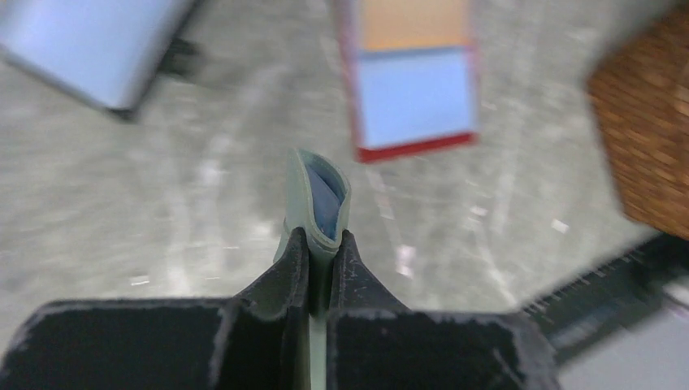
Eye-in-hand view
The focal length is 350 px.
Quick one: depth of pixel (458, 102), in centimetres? 27.4
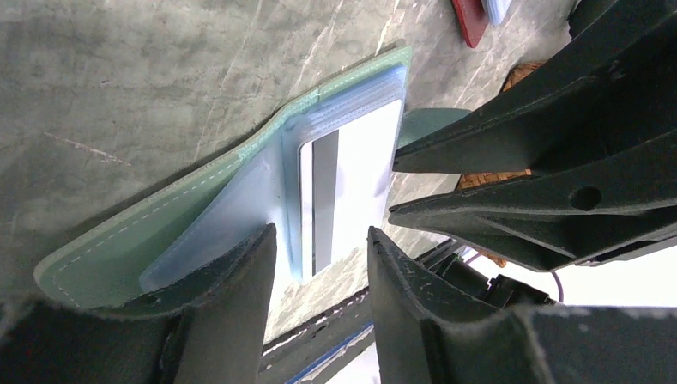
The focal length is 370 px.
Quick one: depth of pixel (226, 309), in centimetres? 7.7
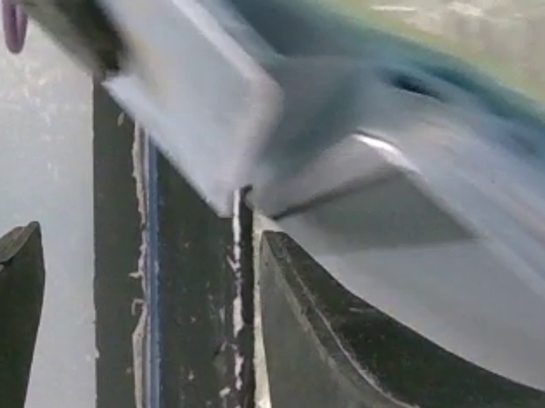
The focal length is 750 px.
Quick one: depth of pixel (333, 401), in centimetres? 7.9
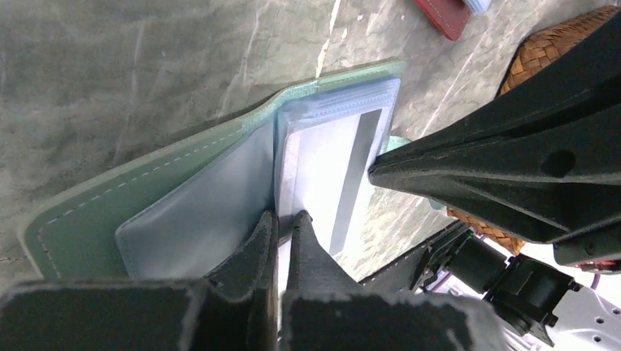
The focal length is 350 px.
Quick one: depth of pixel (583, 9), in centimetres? 34.0
